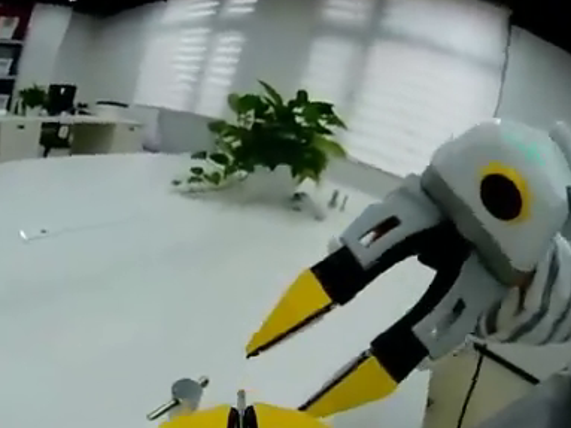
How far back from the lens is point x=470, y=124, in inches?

82.0 inches

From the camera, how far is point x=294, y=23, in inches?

103.9 inches

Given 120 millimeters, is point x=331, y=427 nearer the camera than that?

no

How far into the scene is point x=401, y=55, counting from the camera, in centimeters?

226.0 centimeters

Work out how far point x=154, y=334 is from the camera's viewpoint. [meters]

0.284 meters

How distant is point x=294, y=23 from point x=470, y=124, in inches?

70.1 inches

